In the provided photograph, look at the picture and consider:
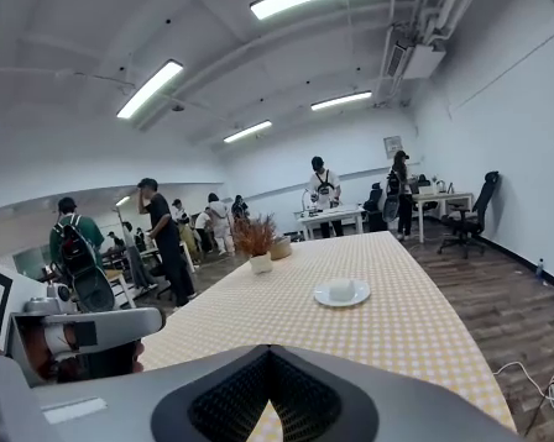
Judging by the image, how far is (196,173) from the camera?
480.6cm

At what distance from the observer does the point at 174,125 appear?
395.6 centimetres

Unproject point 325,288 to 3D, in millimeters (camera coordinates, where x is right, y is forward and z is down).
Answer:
(147, 519, 197)

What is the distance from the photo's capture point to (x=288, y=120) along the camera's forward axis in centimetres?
500.2

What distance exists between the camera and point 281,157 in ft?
17.794

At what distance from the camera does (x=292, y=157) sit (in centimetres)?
531.5

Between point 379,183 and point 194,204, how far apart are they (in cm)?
511.6

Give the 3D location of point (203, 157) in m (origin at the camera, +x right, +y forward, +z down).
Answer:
(-2.094, 5.153, -1.883)

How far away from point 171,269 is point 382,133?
18.150 ft

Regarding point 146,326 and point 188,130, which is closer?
point 146,326

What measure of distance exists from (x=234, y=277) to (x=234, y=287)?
126mm

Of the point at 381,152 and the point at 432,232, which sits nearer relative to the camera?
the point at 432,232

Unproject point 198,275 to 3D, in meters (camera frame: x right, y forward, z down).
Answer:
(-1.645, 3.578, 1.117)

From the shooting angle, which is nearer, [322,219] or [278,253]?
[278,253]

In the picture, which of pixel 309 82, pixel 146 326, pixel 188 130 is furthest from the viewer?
pixel 188 130

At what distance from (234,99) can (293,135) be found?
2.003 metres

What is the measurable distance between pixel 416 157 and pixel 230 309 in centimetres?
562.3

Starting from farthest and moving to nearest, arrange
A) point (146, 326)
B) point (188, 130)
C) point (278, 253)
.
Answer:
point (188, 130) > point (278, 253) > point (146, 326)

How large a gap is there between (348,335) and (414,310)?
0.163 metres

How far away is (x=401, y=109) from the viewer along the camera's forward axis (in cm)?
413.5

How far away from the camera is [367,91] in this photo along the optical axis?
3.200m

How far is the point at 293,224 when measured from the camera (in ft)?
18.229

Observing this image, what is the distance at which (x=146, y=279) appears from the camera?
9.093 feet
